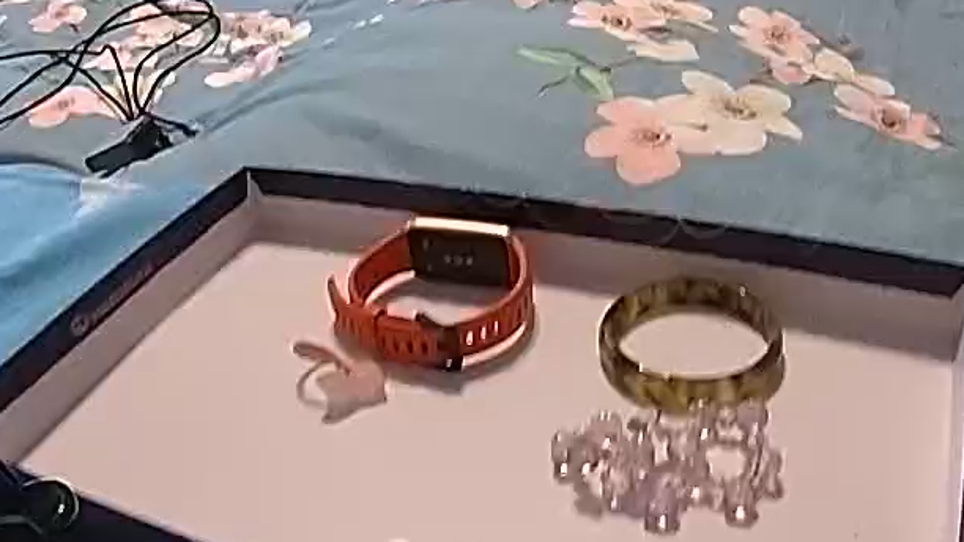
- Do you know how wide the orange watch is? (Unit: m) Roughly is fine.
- 0.07 meters
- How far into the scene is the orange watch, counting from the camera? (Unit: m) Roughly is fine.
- 0.36 meters
